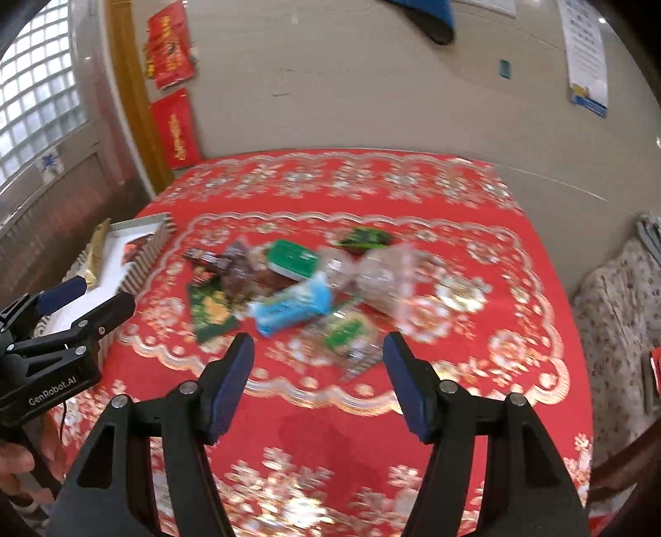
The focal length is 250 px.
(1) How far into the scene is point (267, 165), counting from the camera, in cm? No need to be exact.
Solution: 56
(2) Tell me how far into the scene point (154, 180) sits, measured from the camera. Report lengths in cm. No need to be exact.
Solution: 71
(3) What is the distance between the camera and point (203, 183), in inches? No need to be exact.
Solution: 22
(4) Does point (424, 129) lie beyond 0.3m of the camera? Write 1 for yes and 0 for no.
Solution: 1
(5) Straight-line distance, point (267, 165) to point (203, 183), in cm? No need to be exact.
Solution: 16
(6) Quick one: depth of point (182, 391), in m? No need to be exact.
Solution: 0.07
